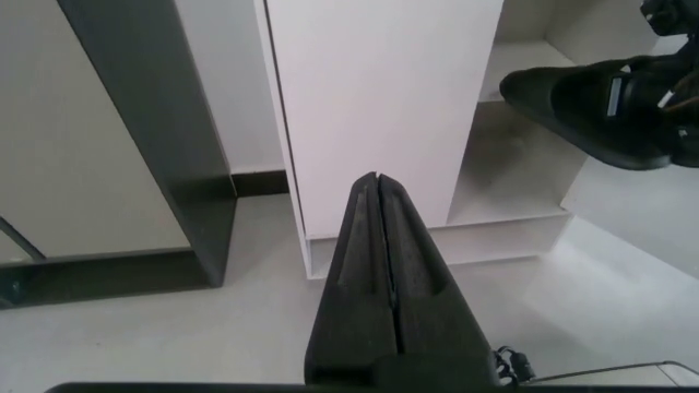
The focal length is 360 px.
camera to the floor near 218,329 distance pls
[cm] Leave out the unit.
58.1

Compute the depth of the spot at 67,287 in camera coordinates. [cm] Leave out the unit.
60.6

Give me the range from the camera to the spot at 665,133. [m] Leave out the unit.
0.318

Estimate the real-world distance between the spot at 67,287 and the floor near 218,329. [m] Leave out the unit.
0.278

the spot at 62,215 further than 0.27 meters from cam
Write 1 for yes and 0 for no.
1

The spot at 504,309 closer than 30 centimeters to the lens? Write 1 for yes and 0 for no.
0

